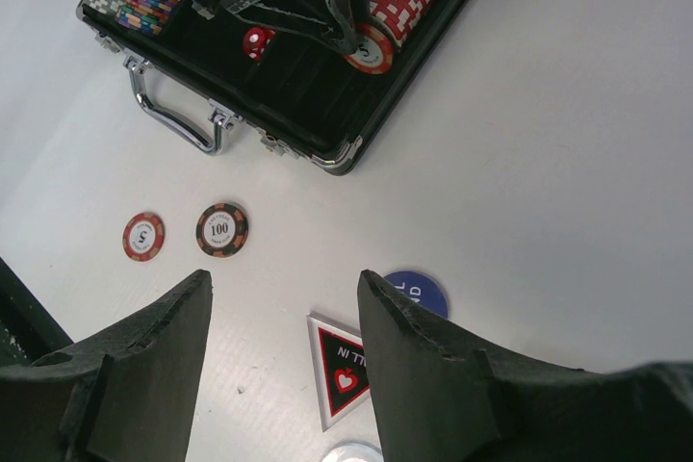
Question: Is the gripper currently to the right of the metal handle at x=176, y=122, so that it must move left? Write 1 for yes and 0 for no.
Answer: 1

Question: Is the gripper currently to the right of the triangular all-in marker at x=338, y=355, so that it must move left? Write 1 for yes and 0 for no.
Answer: 0

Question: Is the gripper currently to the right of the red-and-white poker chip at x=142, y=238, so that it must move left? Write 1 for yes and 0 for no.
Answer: 1

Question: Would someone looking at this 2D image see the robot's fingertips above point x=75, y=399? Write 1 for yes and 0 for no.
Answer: 1.

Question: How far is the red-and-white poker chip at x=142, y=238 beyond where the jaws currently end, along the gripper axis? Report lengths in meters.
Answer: 0.127 m along the approach axis.

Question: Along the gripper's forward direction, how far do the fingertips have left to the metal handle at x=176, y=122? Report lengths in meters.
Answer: 0.199 m forward.

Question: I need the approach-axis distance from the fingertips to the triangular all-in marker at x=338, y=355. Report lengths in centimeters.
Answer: 2.2 cm or so.

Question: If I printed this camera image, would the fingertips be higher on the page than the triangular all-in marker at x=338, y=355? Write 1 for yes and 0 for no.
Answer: 1.

